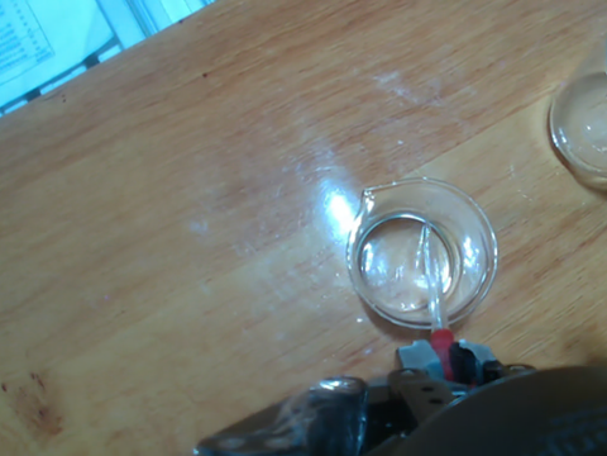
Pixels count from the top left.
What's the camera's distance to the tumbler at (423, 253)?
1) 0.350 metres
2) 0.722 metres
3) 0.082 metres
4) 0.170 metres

1

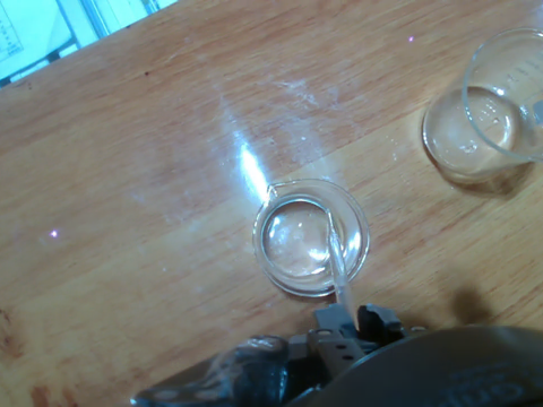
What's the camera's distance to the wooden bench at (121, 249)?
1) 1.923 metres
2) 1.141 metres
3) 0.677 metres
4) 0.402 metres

4

